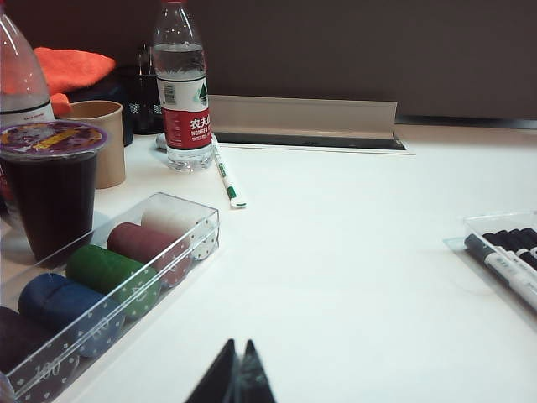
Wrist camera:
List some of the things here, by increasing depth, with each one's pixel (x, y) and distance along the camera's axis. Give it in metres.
1. clear plastic box: [80, 330], 0.243 m
2. blue thread spool: [53, 300], 0.261 m
3. green thread spool: [101, 269], 0.294 m
4. dark sealed plastic cup: [49, 168], 0.307 m
5. black marker: [523, 284], 0.323 m
6. maroon thread spool: [130, 240], 0.331 m
7. white thread spool: [174, 223], 0.353 m
8. plastic water bottle: [24, 97], 0.360 m
9. black marker: [508, 242], 0.374 m
10. black marker: [492, 238], 0.378 m
11. clear plastic box: [481, 225], 0.387 m
12. brown paper cup: [105, 115], 0.460 m
13. white green pen: [237, 200], 0.463 m
14. plastic water bottle: [179, 64], 0.469 m
15. orange cloth: [65, 70], 0.608 m

